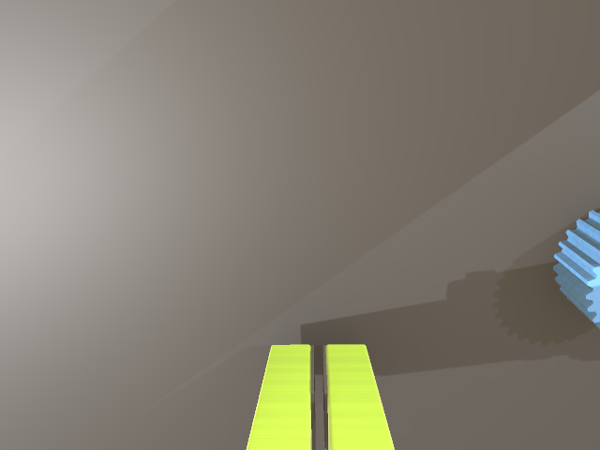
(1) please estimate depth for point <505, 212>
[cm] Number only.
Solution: 9.8
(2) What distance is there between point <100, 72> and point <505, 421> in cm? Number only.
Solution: 13.3
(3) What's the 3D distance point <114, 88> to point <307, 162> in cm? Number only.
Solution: 4.4
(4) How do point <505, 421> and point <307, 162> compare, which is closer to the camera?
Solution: point <307, 162>
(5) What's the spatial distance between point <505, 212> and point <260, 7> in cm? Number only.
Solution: 6.9
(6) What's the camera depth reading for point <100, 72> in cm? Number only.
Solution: 9.2
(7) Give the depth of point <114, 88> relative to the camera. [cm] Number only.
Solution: 9.3
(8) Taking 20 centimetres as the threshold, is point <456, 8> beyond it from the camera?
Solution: No
